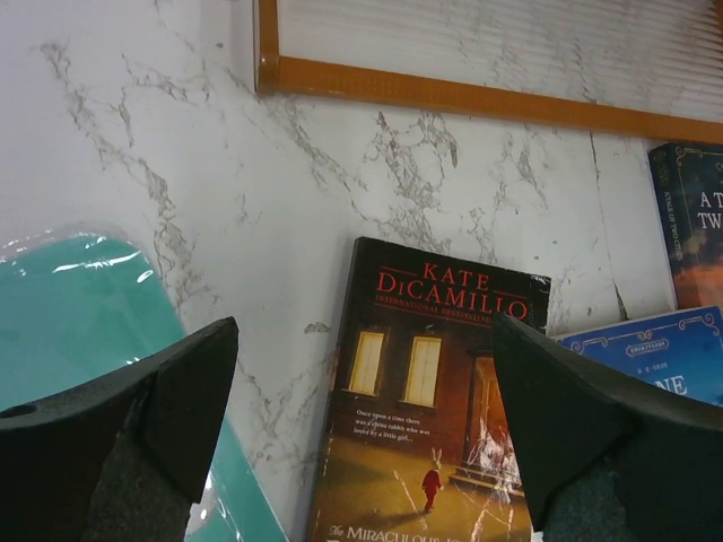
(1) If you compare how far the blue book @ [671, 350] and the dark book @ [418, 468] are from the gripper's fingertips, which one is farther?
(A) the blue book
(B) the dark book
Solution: A
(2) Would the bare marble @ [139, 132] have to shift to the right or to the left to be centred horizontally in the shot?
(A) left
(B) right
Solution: B
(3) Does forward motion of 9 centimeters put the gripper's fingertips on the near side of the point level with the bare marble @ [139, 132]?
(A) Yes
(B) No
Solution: A
